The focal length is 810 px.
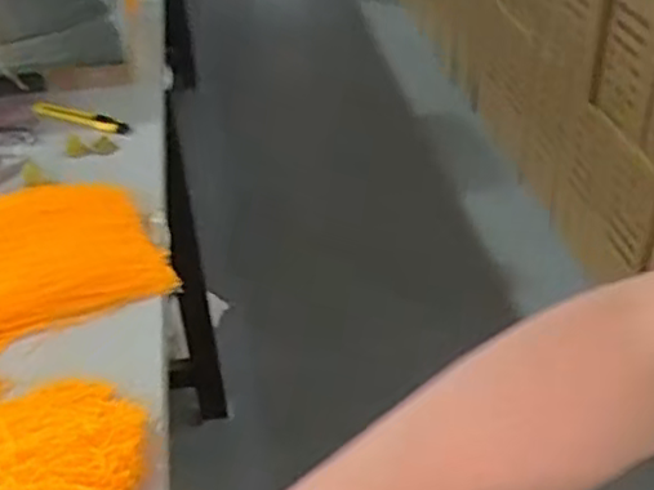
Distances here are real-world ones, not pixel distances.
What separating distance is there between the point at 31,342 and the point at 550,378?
40.3cm

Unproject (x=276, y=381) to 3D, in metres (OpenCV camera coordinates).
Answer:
(-0.109, 0.295, 1.751)

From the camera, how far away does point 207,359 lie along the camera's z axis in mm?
1409

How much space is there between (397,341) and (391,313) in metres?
0.06

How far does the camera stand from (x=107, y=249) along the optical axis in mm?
636

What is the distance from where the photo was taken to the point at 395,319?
1.72 metres

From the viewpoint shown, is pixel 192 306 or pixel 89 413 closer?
pixel 89 413

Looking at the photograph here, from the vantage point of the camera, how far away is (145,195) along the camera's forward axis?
81.9 centimetres

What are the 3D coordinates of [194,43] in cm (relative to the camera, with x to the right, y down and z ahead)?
(-40.7, -62.0, 249.5)

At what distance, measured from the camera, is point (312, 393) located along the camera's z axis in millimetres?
1754

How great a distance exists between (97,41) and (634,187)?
1.05 metres

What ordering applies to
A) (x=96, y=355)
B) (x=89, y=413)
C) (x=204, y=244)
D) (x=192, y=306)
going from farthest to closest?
1. (x=204, y=244)
2. (x=192, y=306)
3. (x=96, y=355)
4. (x=89, y=413)

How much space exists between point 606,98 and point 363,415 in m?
0.85

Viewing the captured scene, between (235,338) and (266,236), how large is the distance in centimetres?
24.1

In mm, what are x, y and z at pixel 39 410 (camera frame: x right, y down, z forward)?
(-180, 104, 513)

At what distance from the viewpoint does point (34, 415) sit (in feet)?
1.67

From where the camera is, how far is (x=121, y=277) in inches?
24.66

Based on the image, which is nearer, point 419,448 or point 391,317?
point 419,448

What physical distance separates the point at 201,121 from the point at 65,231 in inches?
45.31

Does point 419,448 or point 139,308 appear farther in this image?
point 139,308

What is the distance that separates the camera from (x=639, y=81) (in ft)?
5.10

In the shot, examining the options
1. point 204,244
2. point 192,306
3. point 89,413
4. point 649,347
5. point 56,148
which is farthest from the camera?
point 204,244

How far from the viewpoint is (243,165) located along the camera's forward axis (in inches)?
71.62
